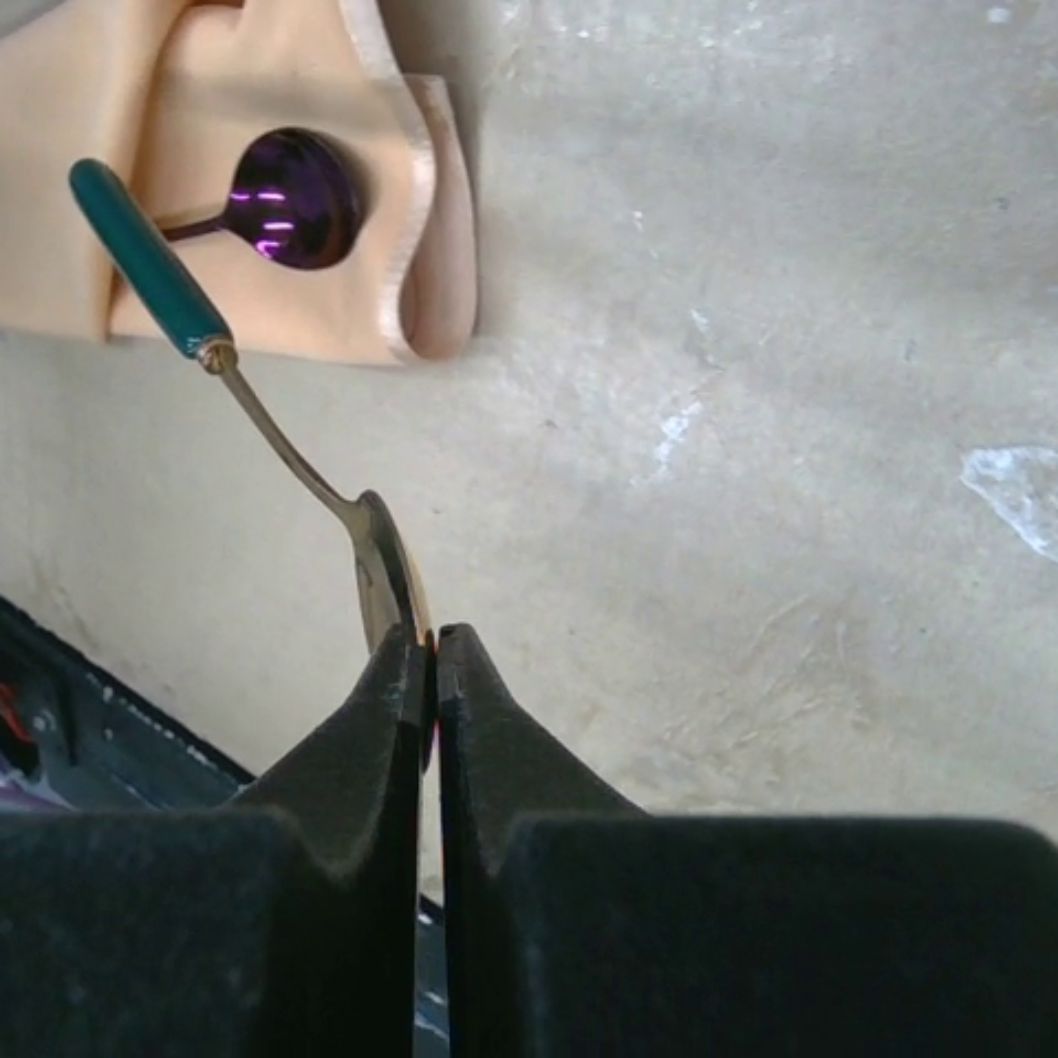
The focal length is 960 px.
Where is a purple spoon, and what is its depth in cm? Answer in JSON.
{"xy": [289, 210], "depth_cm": 26.0}
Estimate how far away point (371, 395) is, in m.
0.30
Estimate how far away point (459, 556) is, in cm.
30.2
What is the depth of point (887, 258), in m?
0.19
